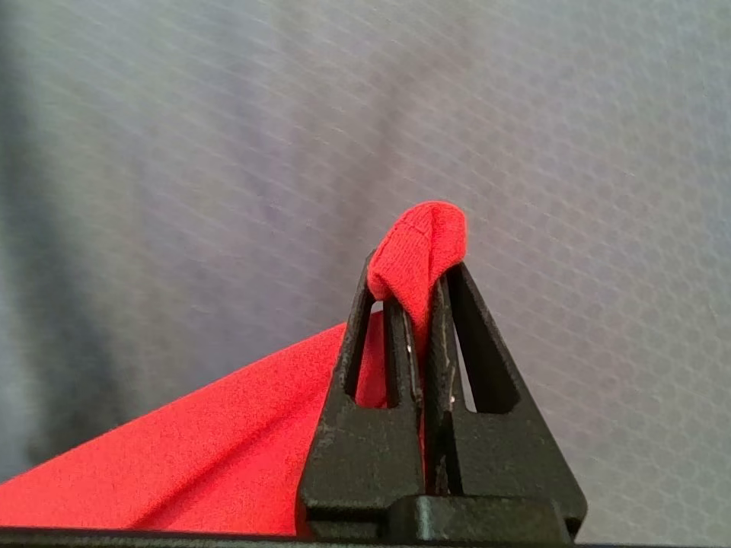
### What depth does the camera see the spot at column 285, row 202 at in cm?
About 17.8 cm

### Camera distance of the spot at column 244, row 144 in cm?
About 17.9 cm

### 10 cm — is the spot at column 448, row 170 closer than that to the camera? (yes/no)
No

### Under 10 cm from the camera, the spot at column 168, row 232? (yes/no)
No

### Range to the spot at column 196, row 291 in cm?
About 17.7 cm

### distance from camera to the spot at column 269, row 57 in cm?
About 17.9 cm

